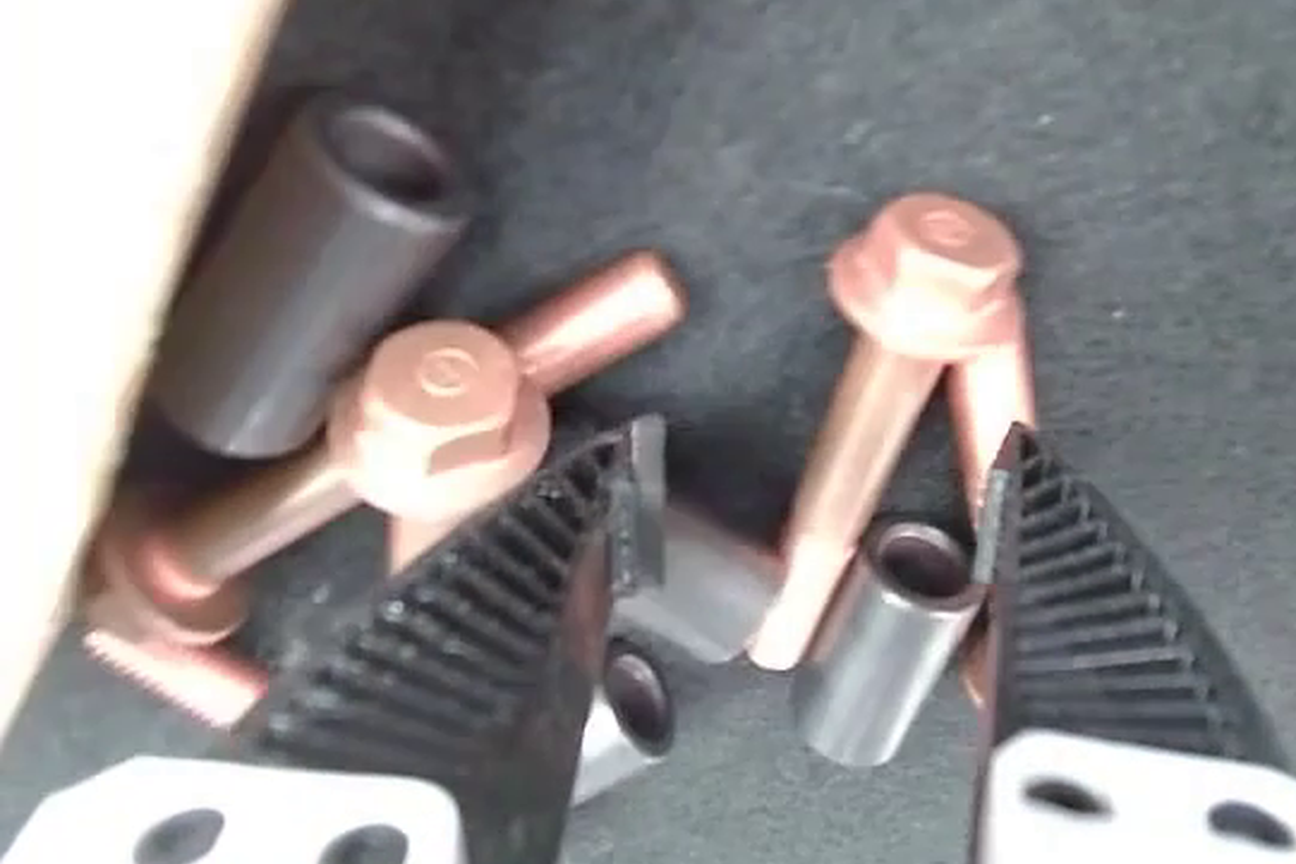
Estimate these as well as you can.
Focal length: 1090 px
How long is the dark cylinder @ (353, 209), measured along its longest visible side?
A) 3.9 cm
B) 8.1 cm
A
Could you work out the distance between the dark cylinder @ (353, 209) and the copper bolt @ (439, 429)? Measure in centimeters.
2.4 cm
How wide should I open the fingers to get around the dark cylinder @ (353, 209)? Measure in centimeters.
1.7 cm
